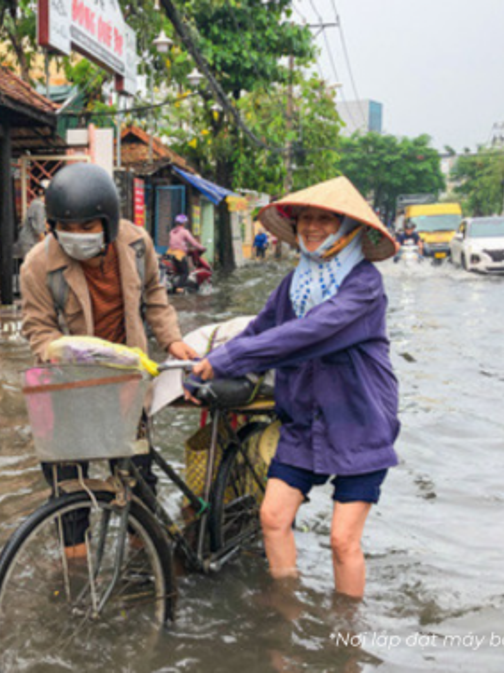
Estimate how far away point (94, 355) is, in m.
2.65
